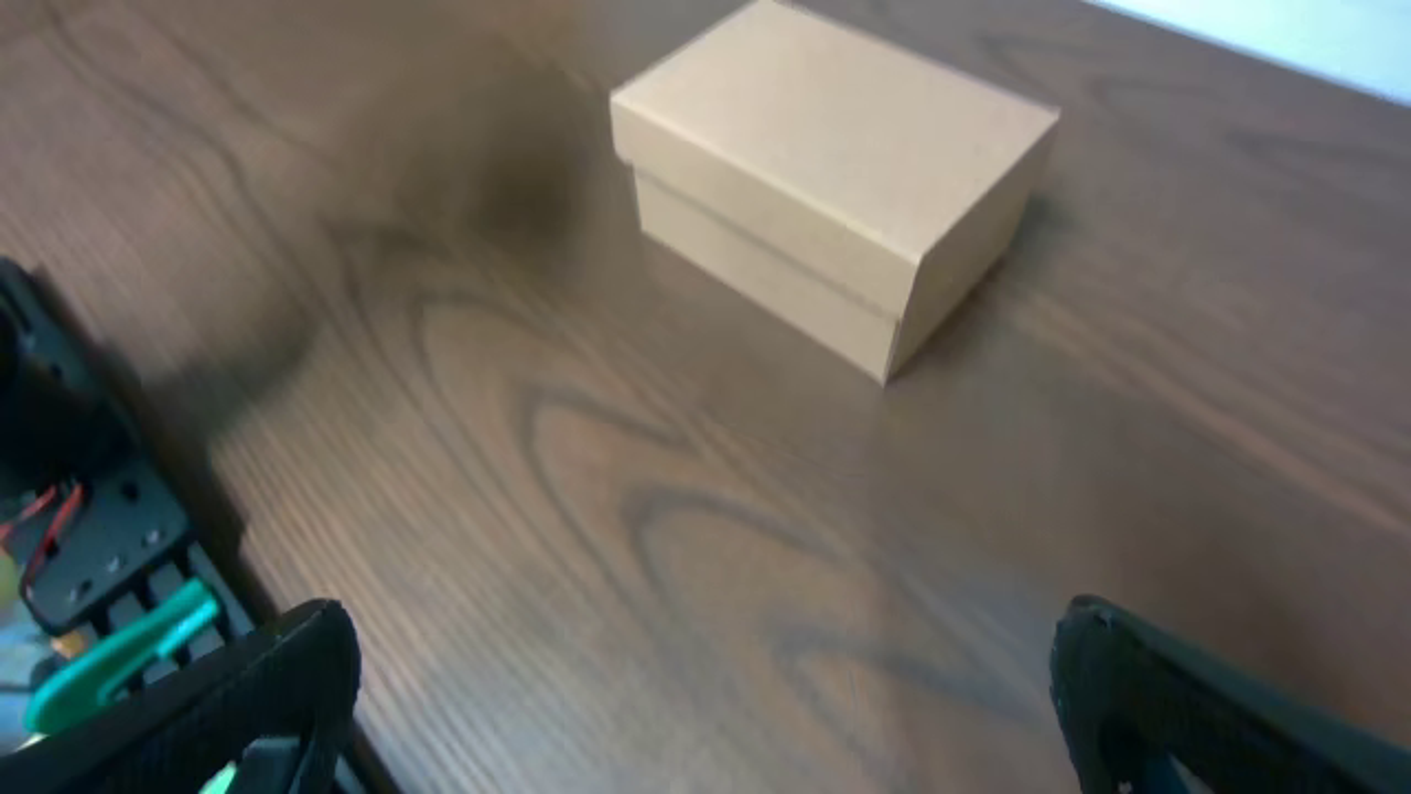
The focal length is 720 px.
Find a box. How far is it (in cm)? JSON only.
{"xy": [834, 162], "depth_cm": 34.7}
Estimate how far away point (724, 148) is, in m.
0.358
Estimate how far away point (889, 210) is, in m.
0.326
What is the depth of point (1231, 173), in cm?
47.0
